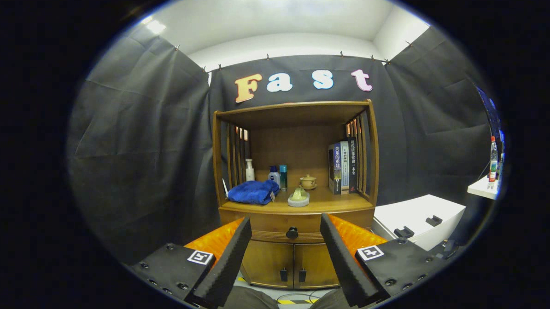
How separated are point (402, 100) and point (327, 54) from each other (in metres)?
1.09

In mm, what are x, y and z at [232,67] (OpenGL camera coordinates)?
(-552, 1267, -1553)

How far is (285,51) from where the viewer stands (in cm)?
147.3

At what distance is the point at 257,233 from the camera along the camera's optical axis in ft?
1.56

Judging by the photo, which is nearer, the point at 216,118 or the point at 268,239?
the point at 268,239

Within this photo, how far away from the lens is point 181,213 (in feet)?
2.89

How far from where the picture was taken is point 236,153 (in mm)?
711

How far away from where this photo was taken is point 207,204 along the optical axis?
1190 millimetres

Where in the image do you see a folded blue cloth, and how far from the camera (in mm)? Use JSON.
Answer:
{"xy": [252, 191], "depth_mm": 567}

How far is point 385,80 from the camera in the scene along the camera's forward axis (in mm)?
1188

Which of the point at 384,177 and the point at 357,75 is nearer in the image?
the point at 384,177

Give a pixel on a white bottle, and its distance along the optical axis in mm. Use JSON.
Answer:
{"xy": [249, 169], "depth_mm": 780}

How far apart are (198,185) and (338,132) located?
3.875 ft

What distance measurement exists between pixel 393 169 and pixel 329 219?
1470 millimetres

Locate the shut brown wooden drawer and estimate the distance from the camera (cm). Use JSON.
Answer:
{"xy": [271, 224], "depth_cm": 47.5}

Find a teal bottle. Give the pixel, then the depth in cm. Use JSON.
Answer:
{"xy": [283, 176], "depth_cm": 76.5}

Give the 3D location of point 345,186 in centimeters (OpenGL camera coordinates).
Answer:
(31.0, -16.4, -59.9)

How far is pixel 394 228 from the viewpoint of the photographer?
37.7 cm

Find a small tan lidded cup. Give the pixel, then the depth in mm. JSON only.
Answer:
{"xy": [308, 181], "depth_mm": 729}

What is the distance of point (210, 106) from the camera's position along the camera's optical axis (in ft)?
4.85

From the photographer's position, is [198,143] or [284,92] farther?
[284,92]

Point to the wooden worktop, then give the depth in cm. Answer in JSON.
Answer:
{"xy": [330, 202], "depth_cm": 51.9}

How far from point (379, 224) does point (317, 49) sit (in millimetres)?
2096
